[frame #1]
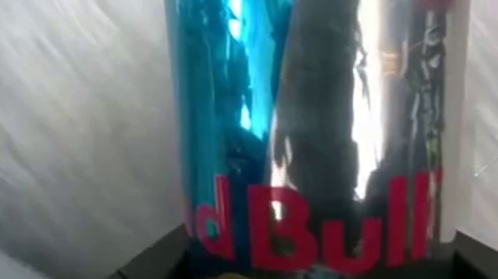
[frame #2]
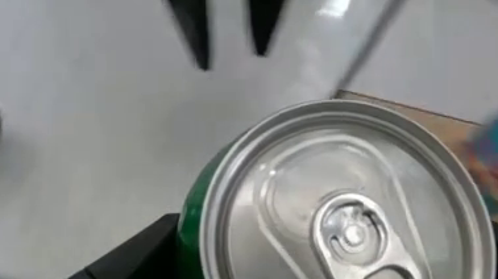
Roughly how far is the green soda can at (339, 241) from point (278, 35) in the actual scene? approx. 32.4 centimetres
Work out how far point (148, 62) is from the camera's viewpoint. approx. 35.0 centimetres
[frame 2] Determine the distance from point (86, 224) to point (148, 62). approx. 13.5 centimetres
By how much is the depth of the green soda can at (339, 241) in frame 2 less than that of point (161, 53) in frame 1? 3.5 centimetres
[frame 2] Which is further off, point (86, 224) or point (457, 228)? point (86, 224)
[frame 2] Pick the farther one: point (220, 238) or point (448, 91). point (448, 91)
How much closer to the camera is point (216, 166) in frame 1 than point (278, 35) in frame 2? 31.4 centimetres
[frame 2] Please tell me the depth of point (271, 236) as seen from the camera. approx. 7.7 centimetres
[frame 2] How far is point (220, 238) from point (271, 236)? approx. 0.9 centimetres
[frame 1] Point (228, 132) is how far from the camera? approx. 6.5 centimetres
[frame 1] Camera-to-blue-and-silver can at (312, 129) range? approx. 6.1 centimetres
